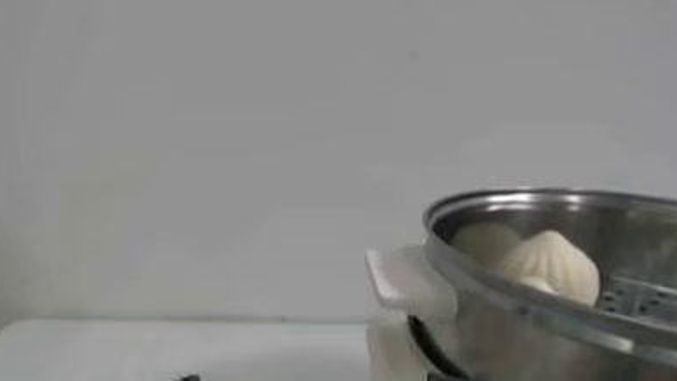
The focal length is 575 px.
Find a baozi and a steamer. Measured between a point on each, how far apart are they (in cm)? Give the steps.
Baozi: at (551, 265), depth ≈ 42.6 cm
Steamer: at (628, 332), depth ≈ 24.6 cm
Gap in the image plane ≈ 5.7 cm
Depth gap = 42.6 - 24.6 = 18.0 cm
Total distance = √(gap in the image plane² + depth gap²) = √(5.7² + 18.0²) = 18.9 cm
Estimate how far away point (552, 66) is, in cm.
63.8
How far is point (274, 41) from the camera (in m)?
0.621
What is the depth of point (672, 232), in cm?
46.2
